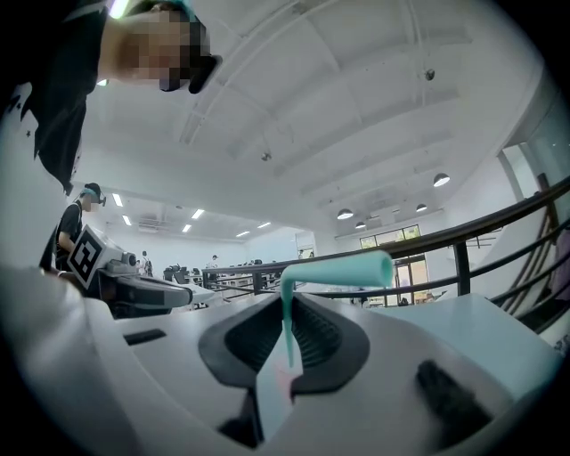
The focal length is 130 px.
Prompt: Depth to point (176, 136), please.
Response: 198.8 centimeters

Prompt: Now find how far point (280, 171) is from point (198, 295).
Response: 411.7 centimeters

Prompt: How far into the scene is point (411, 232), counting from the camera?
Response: 543.6 centimeters

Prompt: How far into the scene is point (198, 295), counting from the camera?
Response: 125.6 centimeters

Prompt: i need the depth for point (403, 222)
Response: 550.7 centimeters

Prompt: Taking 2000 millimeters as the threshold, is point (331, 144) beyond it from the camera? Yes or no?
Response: Yes

